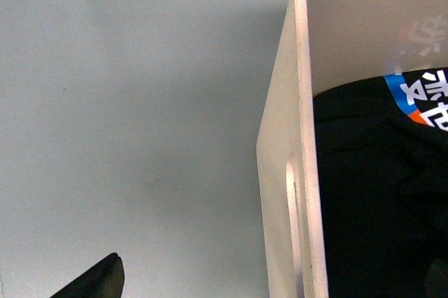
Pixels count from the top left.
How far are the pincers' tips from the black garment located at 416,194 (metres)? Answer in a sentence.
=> From the end effector fingertips to the black garment located at 416,194 it is 0.214 metres.
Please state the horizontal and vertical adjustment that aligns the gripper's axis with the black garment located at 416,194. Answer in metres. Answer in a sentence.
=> The in-plane displacement from the gripper axis to the black garment located at 416,194 amounts to 0.122 metres to the right and 0.067 metres down.
